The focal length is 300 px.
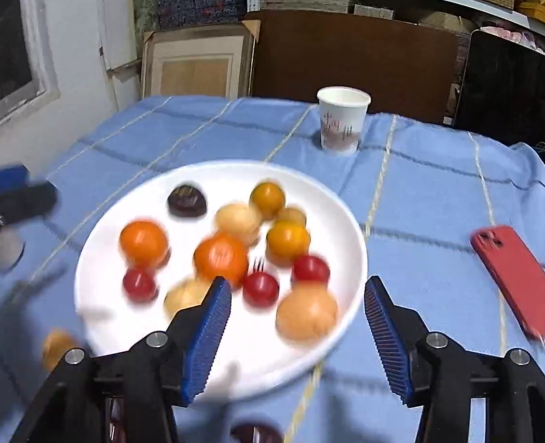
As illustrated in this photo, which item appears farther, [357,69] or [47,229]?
[357,69]

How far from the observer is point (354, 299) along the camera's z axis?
7.88 inches

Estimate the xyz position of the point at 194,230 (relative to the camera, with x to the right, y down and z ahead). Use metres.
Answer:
(-0.081, 0.010, 0.301)

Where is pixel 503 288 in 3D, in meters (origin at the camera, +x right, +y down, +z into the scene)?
(0.227, 0.071, 0.224)

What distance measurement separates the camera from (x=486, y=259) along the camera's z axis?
0.822 feet

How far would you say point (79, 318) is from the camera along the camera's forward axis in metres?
0.229

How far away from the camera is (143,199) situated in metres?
0.307

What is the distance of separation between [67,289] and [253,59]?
1.184 meters

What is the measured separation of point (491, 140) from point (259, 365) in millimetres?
548

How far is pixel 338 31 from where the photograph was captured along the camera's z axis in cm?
98.2

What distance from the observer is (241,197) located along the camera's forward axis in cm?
32.7

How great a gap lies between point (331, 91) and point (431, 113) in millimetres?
883

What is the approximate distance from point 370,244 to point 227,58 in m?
1.179

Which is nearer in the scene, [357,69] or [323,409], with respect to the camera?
[323,409]

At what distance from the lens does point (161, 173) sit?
392 mm

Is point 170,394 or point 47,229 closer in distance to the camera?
point 170,394

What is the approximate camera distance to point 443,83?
932 mm

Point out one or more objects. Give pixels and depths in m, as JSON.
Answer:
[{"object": "pale orange fruit", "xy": [307, 313], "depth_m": 0.191}]
